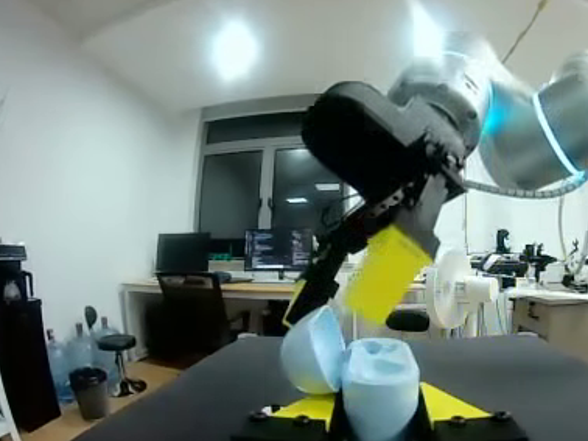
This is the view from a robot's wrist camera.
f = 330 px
- what is distance of the spot at pixel x=220, y=10 to the camera
1. 256 cm 2. 180 cm
- 2. 180 cm
- From this vantage point, how far off is the spot at pixel x=137, y=186?
1. 106 cm 2. 266 cm 3. 168 cm 4. 67 cm
- 2. 266 cm
- Looking at this photo, is the spot at pixel x=189, y=167 farther from the camera than the spot at pixel x=571, y=151?
1. No 2. Yes
- 2. Yes
- Find the distance between the spot at pixel x=260, y=320 and the camera.
1. 341 cm 2. 227 cm 3. 513 cm
- 2. 227 cm
